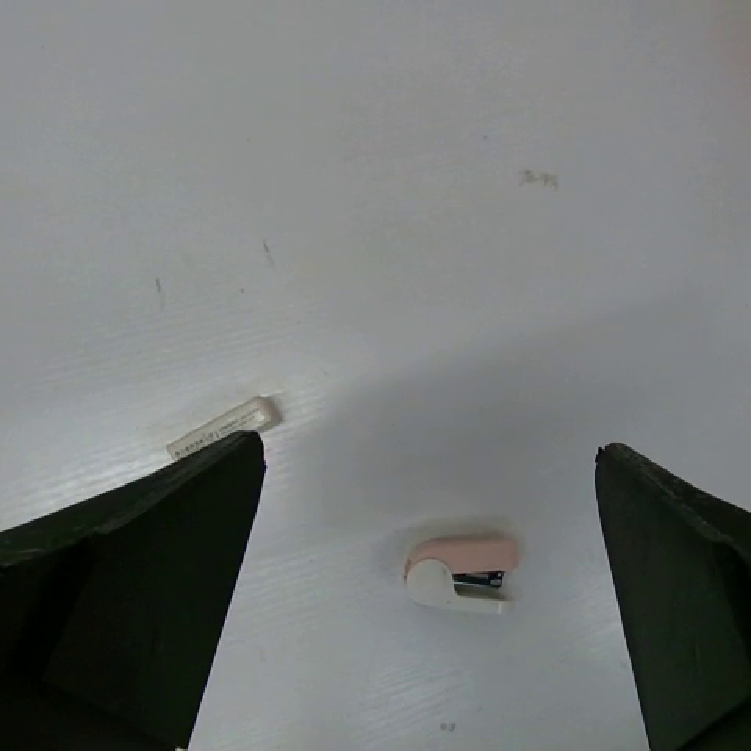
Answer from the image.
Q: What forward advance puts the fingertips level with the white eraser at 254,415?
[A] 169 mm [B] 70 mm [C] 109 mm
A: [C] 109 mm
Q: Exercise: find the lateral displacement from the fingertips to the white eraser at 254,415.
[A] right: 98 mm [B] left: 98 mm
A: [B] left: 98 mm
